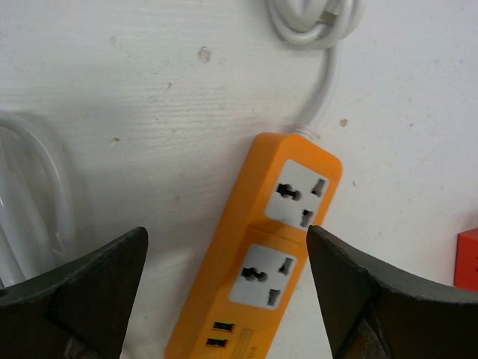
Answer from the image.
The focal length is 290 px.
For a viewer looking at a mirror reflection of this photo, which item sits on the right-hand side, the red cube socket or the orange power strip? the orange power strip
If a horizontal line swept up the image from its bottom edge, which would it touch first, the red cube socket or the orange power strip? the red cube socket
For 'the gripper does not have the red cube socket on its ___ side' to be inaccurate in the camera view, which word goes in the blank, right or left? right
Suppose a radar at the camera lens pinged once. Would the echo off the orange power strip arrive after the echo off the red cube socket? no
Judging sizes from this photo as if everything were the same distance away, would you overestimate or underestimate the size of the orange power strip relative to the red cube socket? overestimate
